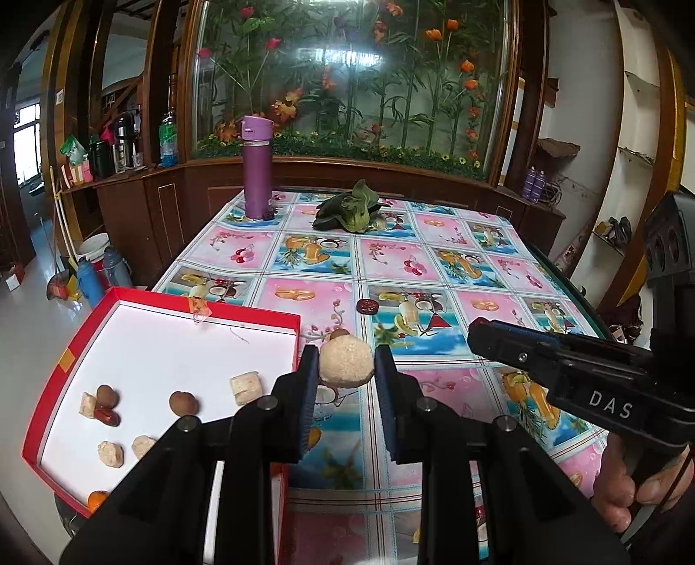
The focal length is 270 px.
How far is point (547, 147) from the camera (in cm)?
113.9
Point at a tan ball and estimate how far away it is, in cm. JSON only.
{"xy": [346, 364], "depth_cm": 11.2}
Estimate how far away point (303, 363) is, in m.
0.10
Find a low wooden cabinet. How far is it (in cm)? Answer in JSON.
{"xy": [173, 204], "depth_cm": 122.5}
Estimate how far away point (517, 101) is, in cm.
112.1
